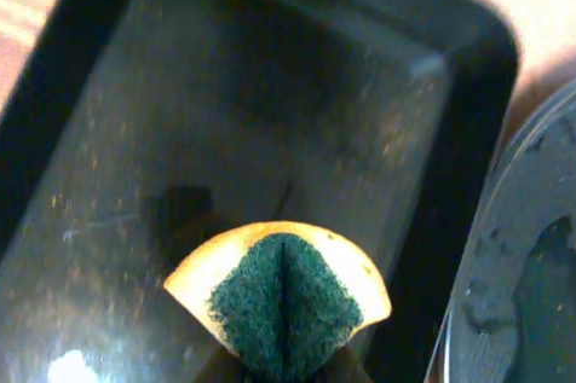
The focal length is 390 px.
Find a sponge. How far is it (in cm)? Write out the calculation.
Location: (280, 286)
Endpoints: (224, 345), (349, 242)
Span in the image = sqrt((349 - 224)^2 + (345 - 242)^2) = 162 px
Physical span: about 3.3 cm
Depth = focal length * physical span / span in the image = 390 * 3.3 / 162 = 7.9 cm
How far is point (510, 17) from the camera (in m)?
0.239
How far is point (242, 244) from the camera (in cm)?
8.1
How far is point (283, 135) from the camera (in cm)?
19.4
